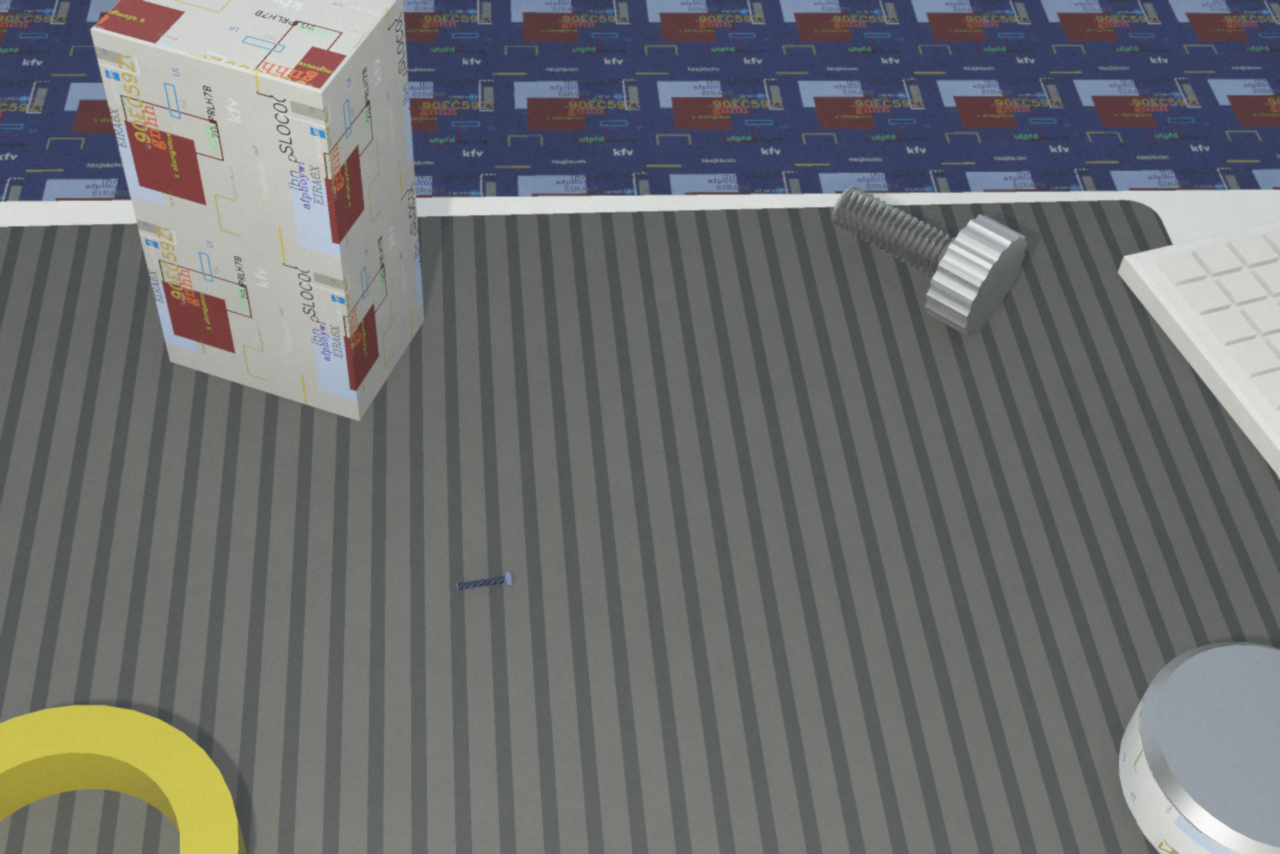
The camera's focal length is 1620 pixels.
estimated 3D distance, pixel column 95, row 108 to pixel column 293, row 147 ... 151.1 cm.
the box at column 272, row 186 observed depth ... 56.9 cm.
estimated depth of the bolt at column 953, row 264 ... 67.4 cm.
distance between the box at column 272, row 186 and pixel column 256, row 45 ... 5.1 cm.
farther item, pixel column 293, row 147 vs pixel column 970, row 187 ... Pixel column 970, row 187.
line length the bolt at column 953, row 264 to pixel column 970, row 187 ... 129.9 cm.
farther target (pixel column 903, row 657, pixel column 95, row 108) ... Pixel column 95, row 108.
